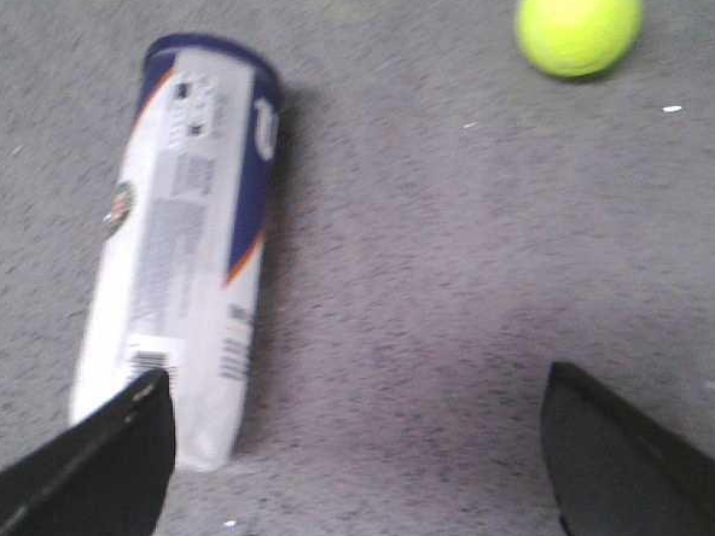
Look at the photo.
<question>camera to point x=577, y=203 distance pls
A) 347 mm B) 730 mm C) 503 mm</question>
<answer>A) 347 mm</answer>
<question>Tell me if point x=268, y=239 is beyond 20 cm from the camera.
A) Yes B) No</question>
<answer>A) Yes</answer>
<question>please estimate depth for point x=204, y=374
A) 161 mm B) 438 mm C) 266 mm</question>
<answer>C) 266 mm</answer>
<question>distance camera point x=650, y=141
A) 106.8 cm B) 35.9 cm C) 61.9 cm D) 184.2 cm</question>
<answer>B) 35.9 cm</answer>
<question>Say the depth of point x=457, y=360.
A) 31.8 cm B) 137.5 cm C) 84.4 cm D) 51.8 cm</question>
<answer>A) 31.8 cm</answer>
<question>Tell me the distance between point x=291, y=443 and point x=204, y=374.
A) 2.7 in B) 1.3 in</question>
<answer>A) 2.7 in</answer>
